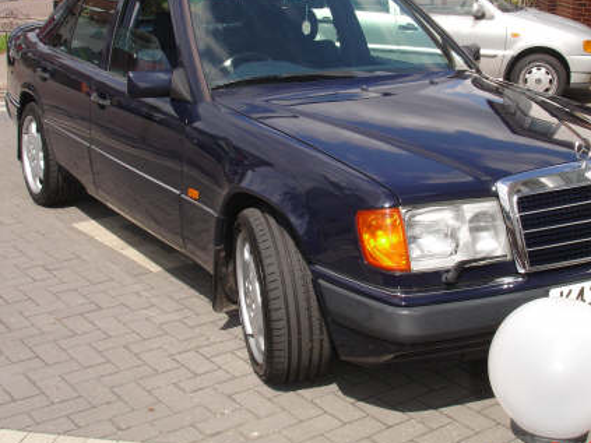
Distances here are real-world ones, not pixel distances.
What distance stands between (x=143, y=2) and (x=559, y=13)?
15.5 m

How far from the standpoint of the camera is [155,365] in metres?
4.60

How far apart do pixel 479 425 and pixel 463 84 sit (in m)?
1.94

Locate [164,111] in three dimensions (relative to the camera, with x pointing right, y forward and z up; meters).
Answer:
(-0.69, 4.96, 0.58)

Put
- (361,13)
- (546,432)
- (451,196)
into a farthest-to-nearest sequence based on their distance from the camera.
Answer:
(361,13) → (451,196) → (546,432)

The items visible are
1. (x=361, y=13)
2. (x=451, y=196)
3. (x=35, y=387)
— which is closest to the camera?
(x=451, y=196)

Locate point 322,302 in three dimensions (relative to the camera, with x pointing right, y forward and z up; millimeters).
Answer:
(109, 3847, -330)

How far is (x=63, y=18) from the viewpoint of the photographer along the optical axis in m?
6.80

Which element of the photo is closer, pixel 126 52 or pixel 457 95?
pixel 457 95

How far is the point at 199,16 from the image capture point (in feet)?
16.4

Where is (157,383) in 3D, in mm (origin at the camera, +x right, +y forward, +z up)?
(-636, 4388, -746)

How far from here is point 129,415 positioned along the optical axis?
4088 mm

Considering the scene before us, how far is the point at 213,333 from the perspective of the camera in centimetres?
497

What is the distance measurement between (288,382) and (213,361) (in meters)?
0.58

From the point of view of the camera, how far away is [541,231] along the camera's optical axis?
3.69m

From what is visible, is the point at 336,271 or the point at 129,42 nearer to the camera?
the point at 336,271

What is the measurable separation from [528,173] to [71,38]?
12.8ft

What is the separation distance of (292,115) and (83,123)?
7.03 feet

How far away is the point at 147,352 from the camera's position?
4.75 m

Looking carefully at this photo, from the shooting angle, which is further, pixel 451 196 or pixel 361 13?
pixel 361 13

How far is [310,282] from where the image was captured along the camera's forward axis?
3.90 m

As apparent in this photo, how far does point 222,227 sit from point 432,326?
1.32 meters

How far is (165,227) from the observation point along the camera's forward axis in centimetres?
511
